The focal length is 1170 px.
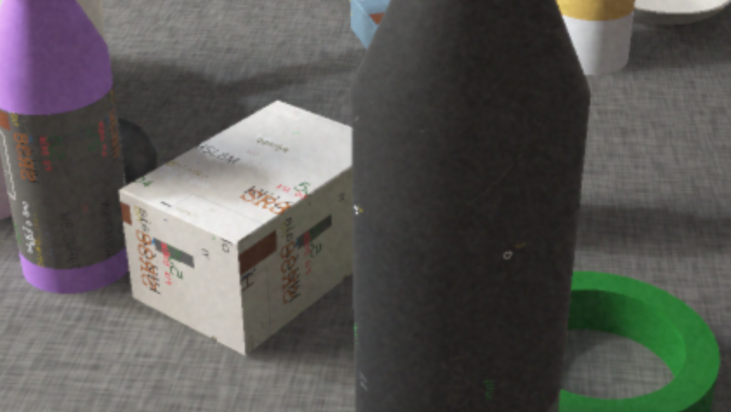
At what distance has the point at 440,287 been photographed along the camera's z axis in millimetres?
366

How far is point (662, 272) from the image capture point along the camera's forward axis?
0.60 meters

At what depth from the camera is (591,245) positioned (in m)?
0.62

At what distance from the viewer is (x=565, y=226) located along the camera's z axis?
0.37 m

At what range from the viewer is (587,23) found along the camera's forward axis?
77.5cm

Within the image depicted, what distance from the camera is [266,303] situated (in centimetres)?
54.7

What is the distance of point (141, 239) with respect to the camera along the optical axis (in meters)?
0.56

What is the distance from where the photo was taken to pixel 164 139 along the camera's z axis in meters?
0.72

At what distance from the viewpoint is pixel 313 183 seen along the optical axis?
554 millimetres
